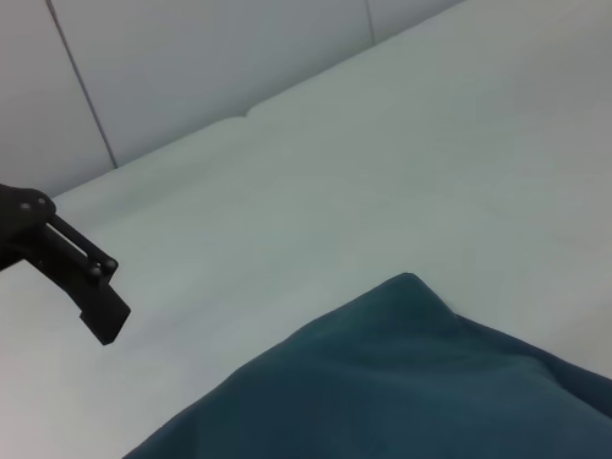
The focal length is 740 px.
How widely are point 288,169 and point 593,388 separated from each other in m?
0.396

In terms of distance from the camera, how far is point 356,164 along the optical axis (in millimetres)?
700

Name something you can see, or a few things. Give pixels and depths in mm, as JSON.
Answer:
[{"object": "shirt", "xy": [414, 408], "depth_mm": 419}]

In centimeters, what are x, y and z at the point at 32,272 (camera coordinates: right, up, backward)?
(-25.6, -4.0, -69.3)

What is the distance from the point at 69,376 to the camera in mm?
534

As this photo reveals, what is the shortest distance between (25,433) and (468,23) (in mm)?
726

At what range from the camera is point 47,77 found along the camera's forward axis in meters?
0.804

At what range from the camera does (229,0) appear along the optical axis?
875mm

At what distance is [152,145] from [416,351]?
52.8cm

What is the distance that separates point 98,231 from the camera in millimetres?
728

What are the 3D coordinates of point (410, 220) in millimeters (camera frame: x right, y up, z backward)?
(82, 7, -586)

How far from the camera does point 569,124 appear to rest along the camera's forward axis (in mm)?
657

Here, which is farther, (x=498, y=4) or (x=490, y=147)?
(x=498, y=4)

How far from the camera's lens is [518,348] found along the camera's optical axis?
43.9 centimetres

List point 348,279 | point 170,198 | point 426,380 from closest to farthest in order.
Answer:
1. point 426,380
2. point 348,279
3. point 170,198

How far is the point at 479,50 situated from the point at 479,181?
12.15 inches

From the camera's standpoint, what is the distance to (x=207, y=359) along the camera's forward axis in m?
0.509

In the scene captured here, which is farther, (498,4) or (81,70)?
(498,4)
